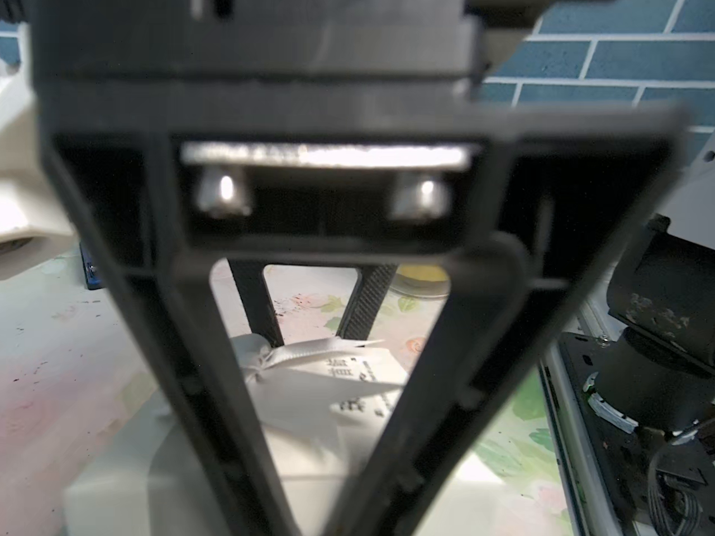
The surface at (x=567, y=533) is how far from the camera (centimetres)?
Approximately 25.5 cm.
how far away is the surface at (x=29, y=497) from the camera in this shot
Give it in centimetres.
Around 19.3 cm.
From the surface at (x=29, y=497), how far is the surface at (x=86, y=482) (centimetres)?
roughly 24.0 cm
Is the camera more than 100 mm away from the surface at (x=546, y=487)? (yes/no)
Yes.
